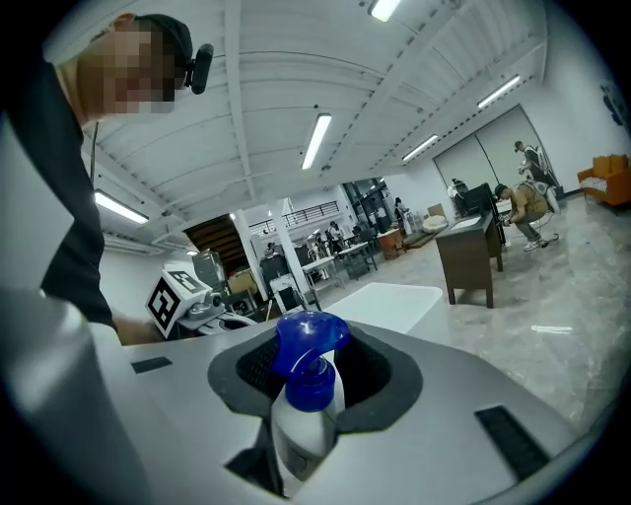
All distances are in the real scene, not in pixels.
From the point at x=303, y=139, how far is the point at x=382, y=245? ~3.48 m
From the point at x=233, y=171, how far is the point at x=377, y=176? ~4.25 m
From the point at x=360, y=172, how far is the point at x=337, y=144? ~1.82 m
Distance of the point at x=360, y=172 from the lens? ~4.28 m
i need the depth for the point at x=294, y=170 ~3.16 m
Could you estimate how far the point at x=382, y=245 is from the camera? ~4.27 m
